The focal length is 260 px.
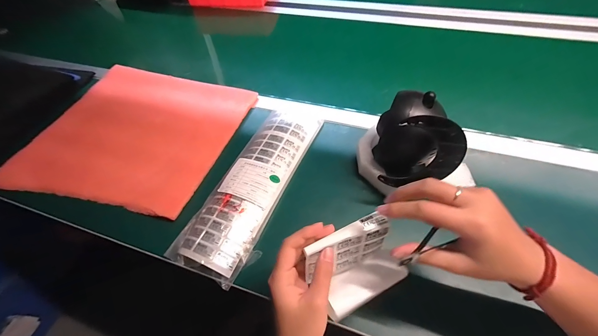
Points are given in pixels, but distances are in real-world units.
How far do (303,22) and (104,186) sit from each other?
2.635ft

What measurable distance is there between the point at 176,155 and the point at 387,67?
75.4cm

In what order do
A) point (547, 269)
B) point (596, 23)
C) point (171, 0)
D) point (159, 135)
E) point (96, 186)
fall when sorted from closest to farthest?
point (547, 269)
point (96, 186)
point (159, 135)
point (596, 23)
point (171, 0)

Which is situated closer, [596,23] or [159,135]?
[159,135]

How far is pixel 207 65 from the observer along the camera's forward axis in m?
1.159

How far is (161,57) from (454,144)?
1.186m

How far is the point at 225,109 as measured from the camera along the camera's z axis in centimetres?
57.2

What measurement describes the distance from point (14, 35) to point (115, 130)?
906 millimetres

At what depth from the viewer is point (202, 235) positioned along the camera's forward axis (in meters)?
0.384

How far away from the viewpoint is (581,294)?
0.241 m

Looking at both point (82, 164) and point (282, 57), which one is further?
point (282, 57)

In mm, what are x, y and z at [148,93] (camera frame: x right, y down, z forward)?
(-351, -173, 605)

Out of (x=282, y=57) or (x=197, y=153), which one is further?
(x=282, y=57)

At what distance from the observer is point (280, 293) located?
0.852ft

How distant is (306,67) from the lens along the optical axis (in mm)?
1069

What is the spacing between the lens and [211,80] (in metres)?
1.196

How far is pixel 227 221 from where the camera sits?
39.6cm

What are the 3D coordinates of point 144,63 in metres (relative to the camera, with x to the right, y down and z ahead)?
(-0.645, -0.436, 1.086)

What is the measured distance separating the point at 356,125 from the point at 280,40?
2.240ft

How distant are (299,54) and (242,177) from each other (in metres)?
0.771

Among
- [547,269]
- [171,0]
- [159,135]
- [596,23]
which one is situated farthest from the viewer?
[171,0]

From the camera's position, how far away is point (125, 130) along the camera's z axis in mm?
547

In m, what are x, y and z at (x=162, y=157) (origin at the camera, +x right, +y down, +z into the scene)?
(-0.263, -0.020, 0.501)
